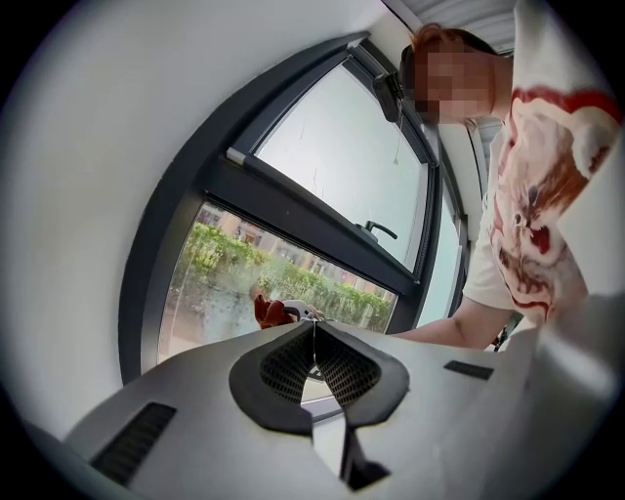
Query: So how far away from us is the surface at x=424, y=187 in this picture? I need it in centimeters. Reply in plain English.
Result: Along the camera's viewing axis, the surface at x=424, y=187 is 70.3cm out.
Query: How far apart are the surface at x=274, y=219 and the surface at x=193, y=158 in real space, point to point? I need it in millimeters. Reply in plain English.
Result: The 3D distance between the surface at x=274, y=219 and the surface at x=193, y=158 comes to 164mm.
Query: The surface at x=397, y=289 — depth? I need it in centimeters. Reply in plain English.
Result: The range from the camera to the surface at x=397, y=289 is 53.8cm.
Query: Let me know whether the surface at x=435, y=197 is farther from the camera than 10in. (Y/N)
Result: Y
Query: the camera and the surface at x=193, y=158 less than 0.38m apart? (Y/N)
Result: Y
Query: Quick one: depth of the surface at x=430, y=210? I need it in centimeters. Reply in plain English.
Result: The distance between the lens and the surface at x=430, y=210 is 65.5cm.
